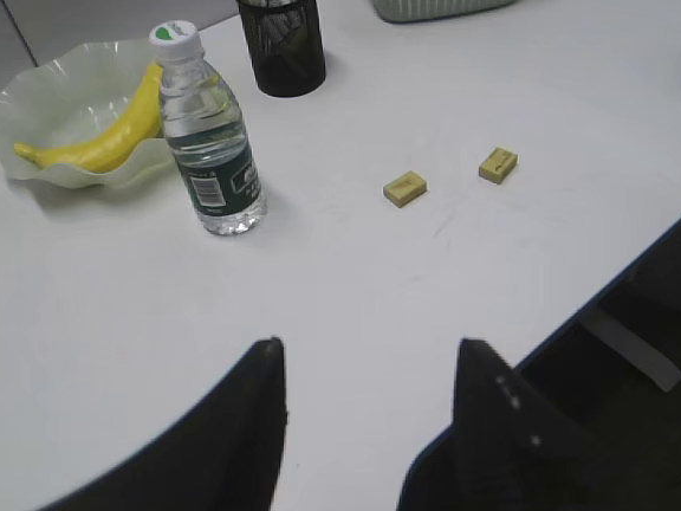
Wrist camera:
From the camera's point of view, which is nearer: the erasers at (x=406, y=187) or the point at (x=322, y=71)? Tell me briefly.
Answer: It looks like the erasers at (x=406, y=187) is nearer.
Estimate the camera's range to the point at (x=566, y=323). No need to be exact. Tell me briefly.
Answer: It's roughly 16 inches from the lens.
So how far away from us is the point at (x=71, y=71) in this picture? No need to be exact. Tell me briefly.
Answer: Maybe 24 inches.
Is the point at (x=305, y=163) set back farther from the camera than the point at (x=238, y=128)? True or false?
Answer: true
For my depth test, please say which of the point at (x=345, y=19) and the point at (x=303, y=402) is the farther object. Tell me briefly.
Answer: The point at (x=345, y=19) sits farther back.
